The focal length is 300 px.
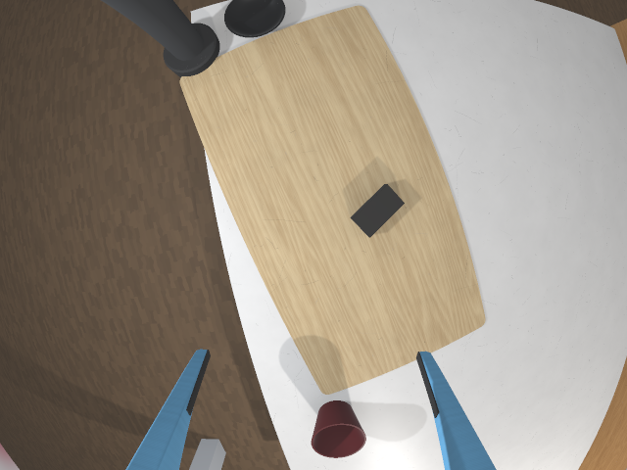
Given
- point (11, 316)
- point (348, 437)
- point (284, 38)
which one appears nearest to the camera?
point (284, 38)

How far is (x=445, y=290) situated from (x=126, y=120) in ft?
4.656

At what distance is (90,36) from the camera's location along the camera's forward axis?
3.443 ft

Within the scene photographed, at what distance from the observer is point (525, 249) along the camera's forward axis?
1.457ft

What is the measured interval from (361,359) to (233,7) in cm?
60.7

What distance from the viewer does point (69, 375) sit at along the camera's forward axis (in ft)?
4.416

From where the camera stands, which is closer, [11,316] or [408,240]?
[408,240]

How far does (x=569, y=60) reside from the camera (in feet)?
1.269

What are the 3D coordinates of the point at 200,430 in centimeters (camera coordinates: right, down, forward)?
(-65.1, 112.4, 138.9)

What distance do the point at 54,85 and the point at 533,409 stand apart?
7.943 feet

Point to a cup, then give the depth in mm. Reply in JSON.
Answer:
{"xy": [337, 435], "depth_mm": 462}

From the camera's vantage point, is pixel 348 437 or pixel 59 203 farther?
pixel 59 203

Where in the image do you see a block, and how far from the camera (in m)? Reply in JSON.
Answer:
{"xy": [377, 210], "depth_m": 0.408}

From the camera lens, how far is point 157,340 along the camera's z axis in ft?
4.254

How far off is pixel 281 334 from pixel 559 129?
24.91 inches

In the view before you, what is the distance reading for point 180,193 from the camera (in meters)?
1.192

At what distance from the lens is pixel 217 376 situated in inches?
52.25

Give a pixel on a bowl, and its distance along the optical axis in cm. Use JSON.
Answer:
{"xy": [254, 17], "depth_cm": 37.6}

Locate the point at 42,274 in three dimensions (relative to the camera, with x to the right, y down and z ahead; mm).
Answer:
(-1586, 232, 1242)

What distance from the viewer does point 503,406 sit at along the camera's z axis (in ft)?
1.637
